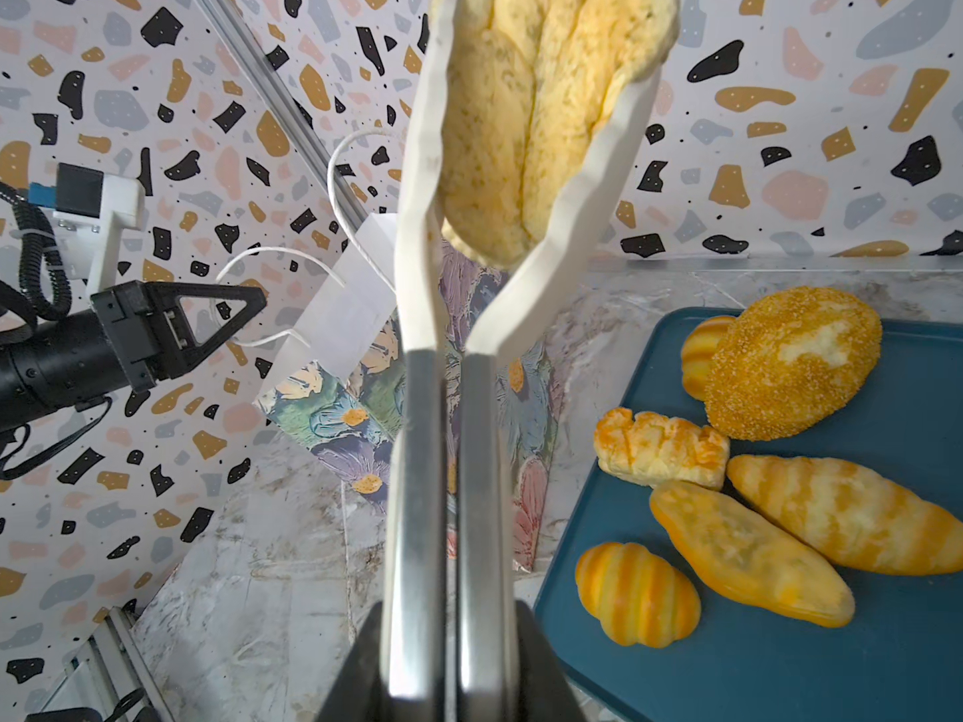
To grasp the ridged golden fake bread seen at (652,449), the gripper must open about 5.9 centimeters.
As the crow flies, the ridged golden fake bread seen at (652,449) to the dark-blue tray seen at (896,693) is 19.3 centimeters.
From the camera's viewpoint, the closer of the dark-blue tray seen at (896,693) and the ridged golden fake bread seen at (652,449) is the dark-blue tray.
